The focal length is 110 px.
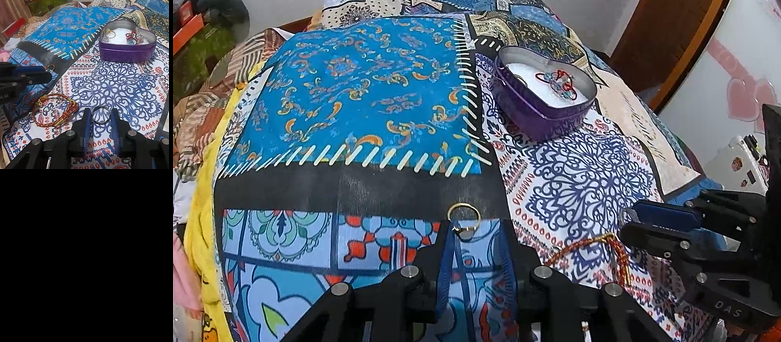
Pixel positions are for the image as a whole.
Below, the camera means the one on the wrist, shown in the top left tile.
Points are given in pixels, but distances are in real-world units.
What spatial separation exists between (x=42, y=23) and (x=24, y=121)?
1.093ft

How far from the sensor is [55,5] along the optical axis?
128.1cm

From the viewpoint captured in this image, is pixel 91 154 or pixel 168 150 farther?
pixel 91 154

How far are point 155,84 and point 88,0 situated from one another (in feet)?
5.583

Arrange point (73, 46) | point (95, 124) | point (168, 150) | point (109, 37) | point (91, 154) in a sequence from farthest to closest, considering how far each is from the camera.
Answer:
point (73, 46) > point (109, 37) > point (95, 124) > point (91, 154) > point (168, 150)

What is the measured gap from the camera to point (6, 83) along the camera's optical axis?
115 millimetres

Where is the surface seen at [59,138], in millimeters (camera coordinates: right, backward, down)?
(-19, -74, 39)

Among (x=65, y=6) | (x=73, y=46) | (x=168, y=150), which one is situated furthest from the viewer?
(x=65, y=6)

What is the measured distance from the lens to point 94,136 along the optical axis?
108 millimetres

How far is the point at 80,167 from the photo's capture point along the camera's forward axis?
8.4cm

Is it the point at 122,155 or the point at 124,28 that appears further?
the point at 124,28

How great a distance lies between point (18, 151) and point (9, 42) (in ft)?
2.923

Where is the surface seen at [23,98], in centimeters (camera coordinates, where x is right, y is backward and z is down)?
(-10.4, -16.7, 2.3)

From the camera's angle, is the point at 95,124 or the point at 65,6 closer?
the point at 95,124

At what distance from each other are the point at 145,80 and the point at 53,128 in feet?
0.419

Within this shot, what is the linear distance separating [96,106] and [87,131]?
43 millimetres

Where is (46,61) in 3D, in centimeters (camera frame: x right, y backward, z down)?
(-7.0, -19.3, -4.1)

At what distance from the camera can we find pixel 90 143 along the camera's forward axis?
10.3 centimetres

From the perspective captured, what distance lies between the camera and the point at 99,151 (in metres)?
0.095

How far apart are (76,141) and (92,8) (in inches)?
15.11

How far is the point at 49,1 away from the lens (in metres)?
1.167

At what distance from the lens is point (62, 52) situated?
0.200m

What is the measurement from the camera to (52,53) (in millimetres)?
200
